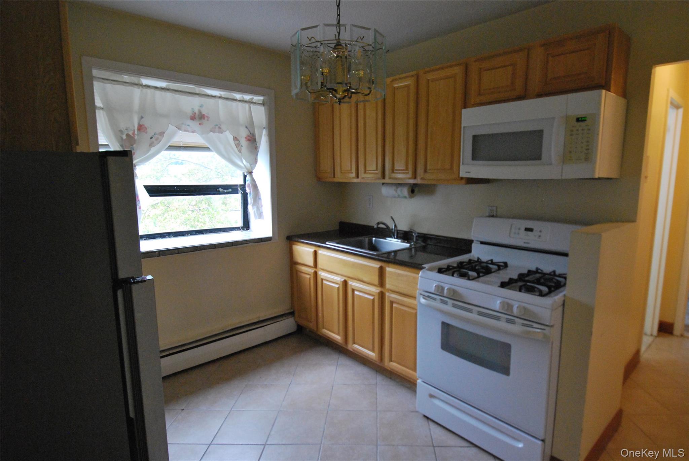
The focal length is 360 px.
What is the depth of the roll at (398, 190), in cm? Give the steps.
Opposite edges: (381, 189), (415, 191)
True span ≈ 27.4 cm
Span in the image = √((415 − 381)² + (191 − 189)²) = 34 px
Depth = focal length × true span / span in the image = 360 × 27.4 / 34 = 290.1 cm
